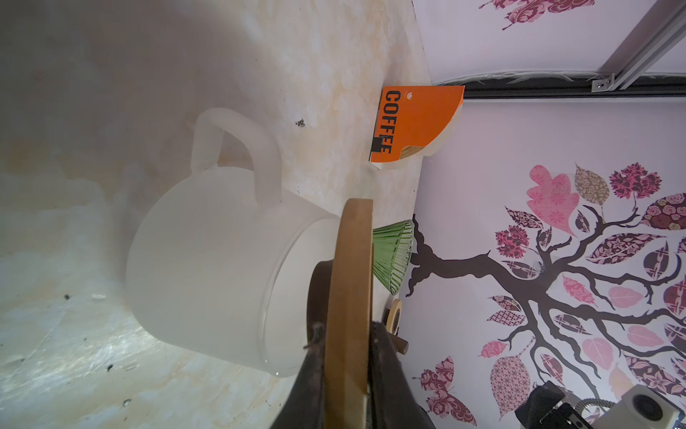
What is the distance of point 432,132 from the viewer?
0.334 meters

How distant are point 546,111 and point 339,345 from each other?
84.9 cm

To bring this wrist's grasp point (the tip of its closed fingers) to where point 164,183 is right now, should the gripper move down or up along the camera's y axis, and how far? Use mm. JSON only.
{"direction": "up", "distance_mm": 61}

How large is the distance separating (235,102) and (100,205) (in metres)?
0.089

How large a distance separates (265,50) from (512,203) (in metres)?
0.734

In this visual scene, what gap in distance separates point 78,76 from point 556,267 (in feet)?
2.832

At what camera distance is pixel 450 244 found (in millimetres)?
740

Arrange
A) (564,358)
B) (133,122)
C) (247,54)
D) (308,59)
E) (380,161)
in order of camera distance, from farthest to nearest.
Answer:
(564,358) → (380,161) → (308,59) → (247,54) → (133,122)

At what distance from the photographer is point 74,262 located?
4.09 inches

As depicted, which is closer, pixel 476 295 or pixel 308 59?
pixel 308 59

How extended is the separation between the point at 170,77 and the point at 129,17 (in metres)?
0.025

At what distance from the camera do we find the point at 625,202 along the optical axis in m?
0.576

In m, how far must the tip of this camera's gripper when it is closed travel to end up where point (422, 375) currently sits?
0.834

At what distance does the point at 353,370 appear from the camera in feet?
0.215

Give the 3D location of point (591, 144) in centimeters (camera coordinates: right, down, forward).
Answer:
(62.4, -14.2, 60.9)

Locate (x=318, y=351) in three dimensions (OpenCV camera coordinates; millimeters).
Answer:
(-9, 44, 76)

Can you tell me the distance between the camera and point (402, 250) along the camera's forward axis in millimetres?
318

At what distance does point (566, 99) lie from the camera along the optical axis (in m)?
0.636

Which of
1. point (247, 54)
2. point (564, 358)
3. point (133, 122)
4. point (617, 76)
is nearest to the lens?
point (133, 122)

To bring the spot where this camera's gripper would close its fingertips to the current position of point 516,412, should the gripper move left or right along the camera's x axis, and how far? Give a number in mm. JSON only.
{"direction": "right", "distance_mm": 232}

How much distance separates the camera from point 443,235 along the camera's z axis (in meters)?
0.751

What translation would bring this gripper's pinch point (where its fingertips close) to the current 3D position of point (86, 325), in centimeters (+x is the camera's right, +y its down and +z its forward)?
(-11.9, 0.1, 1.6)

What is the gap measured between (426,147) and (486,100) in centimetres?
52.3

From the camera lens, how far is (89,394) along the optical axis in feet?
0.379

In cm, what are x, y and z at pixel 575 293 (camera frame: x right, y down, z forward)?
(57.6, 21.1, 60.3)

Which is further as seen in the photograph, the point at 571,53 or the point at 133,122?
the point at 571,53

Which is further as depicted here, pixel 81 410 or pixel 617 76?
pixel 617 76
